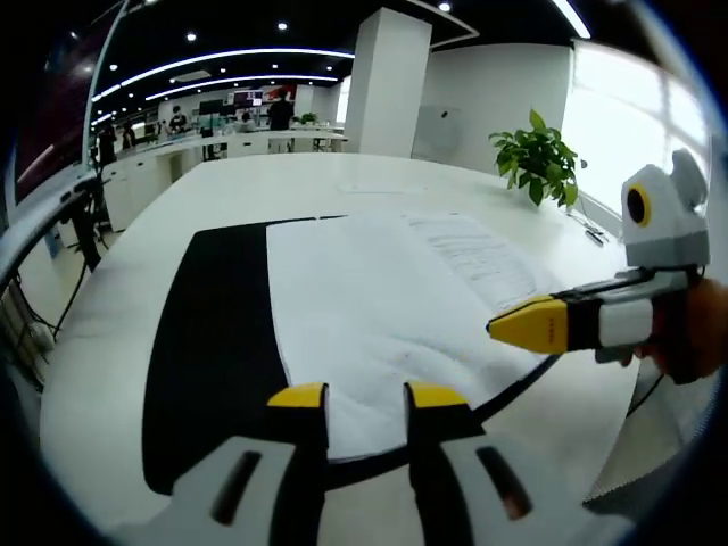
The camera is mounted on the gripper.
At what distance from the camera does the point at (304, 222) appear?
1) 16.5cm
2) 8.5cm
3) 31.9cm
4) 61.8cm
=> 3
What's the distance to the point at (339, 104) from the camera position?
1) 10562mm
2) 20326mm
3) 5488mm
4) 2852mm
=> 3
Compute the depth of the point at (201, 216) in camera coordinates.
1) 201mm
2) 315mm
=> 2
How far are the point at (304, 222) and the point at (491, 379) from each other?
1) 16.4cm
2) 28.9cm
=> 2
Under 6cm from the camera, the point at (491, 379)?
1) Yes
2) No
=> 2
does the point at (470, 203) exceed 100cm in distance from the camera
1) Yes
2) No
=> 2
